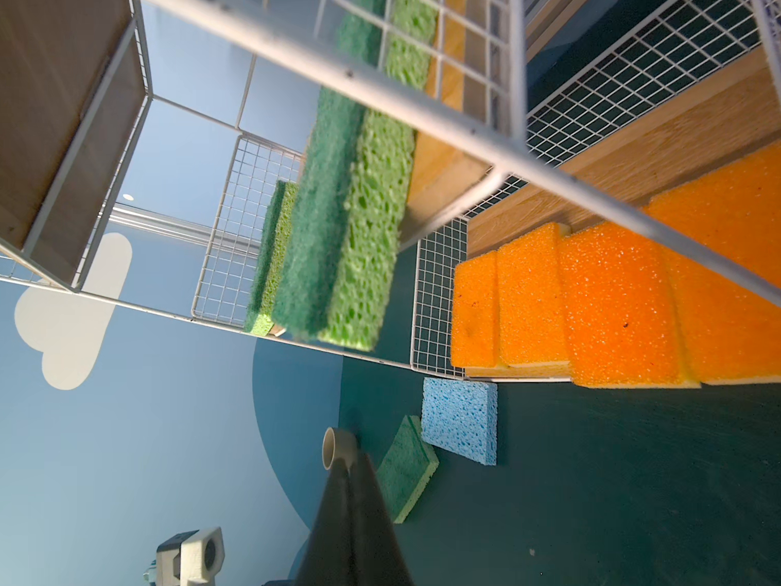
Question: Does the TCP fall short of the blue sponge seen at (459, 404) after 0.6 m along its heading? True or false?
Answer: False

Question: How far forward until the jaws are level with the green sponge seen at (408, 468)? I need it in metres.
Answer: Roughly 0.248 m

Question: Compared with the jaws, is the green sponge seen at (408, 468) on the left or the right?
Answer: Right

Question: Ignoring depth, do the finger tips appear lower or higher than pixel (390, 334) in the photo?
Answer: Lower

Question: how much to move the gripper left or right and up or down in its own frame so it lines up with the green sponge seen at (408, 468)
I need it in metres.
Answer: 0.087 m to the right, then 0.325 m down

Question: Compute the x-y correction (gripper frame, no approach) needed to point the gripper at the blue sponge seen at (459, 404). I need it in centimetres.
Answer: 13.4 cm to the right, then 20.8 cm down

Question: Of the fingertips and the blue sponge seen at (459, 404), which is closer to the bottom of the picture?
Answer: The fingertips

